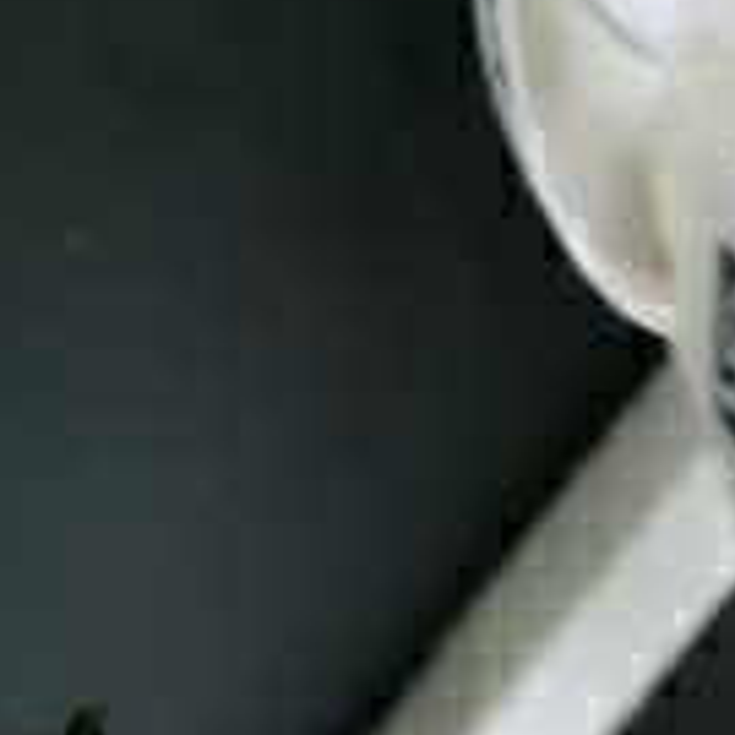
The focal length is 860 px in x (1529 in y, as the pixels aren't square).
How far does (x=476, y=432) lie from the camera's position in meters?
0.22

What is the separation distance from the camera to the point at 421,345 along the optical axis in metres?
0.22

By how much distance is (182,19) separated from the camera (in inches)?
8.00

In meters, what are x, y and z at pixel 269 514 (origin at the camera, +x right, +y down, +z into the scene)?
(-0.026, 0.022, 0.227)

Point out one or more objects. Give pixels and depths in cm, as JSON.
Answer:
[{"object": "seat disc", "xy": [585, 127], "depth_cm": 19.7}]

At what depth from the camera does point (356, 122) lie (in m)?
0.21

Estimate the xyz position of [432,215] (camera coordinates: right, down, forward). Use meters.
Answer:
(0.016, -0.021, 0.213)

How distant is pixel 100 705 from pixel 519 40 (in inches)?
5.82

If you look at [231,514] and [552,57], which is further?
[231,514]

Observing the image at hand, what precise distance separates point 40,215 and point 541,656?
5.27 inches

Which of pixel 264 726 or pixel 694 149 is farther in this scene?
pixel 264 726

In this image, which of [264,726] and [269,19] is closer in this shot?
[269,19]

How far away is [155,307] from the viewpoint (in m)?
0.22

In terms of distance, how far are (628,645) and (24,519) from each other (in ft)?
0.50

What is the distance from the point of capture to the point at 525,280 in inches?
8.54

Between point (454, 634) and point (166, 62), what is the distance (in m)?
0.11

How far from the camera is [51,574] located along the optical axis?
0.23 m

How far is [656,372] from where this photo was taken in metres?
0.22
